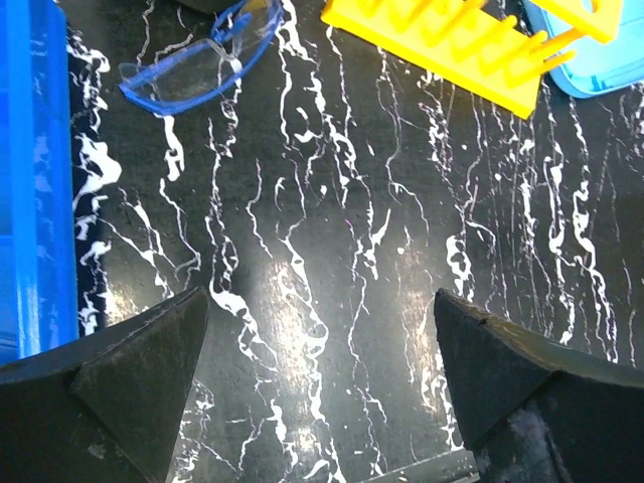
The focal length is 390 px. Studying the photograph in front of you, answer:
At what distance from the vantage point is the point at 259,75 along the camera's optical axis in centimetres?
32.6

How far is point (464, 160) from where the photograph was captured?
387 millimetres

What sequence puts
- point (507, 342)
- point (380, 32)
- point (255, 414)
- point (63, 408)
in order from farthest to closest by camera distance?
point (380, 32), point (255, 414), point (507, 342), point (63, 408)

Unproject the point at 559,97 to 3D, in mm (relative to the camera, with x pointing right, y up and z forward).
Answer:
(262, 164, 430)

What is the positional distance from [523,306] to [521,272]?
0.116ft

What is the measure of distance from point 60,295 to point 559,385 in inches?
11.17

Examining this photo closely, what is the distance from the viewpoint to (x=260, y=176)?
1.058 feet

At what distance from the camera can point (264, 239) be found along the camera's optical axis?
0.322m

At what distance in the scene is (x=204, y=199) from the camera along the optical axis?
308 mm

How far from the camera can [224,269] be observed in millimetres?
311

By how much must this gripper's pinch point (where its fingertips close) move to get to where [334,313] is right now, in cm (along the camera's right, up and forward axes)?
(1.1, -3.9, 18.9)

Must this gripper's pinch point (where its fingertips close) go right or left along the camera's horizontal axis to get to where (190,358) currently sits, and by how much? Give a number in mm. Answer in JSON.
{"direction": "left", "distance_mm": 42}

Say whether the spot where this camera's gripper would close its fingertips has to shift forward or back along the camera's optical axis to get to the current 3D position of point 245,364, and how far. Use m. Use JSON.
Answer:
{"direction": "forward", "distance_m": 0.163}

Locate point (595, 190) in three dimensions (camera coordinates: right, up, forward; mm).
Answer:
(309, 62, 441)

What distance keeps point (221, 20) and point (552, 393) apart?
1.084 feet

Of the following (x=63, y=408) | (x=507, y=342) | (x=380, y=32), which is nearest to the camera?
(x=63, y=408)

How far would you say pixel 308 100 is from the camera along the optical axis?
1.111 feet

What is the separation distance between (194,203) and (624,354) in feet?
1.618

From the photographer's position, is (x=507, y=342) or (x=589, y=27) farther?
(x=589, y=27)

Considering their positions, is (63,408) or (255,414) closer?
(63,408)

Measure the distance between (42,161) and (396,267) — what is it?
0.274 meters

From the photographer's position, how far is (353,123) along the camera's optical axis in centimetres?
35.1

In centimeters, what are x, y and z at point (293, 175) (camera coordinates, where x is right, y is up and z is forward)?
(-2.5, 5.9, 33.1)

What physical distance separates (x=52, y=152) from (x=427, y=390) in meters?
0.354

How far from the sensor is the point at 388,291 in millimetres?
355

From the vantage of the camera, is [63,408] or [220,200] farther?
[220,200]

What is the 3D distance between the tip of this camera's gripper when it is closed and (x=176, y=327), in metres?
0.053
